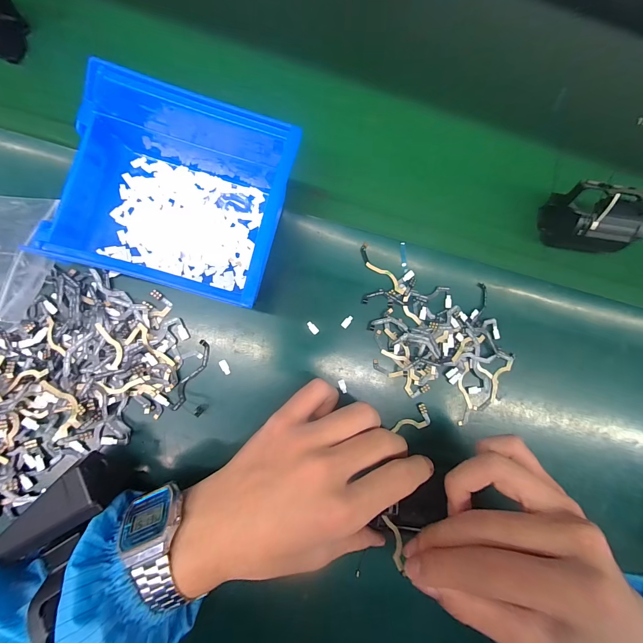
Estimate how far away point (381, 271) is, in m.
0.243
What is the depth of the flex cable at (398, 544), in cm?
19.2
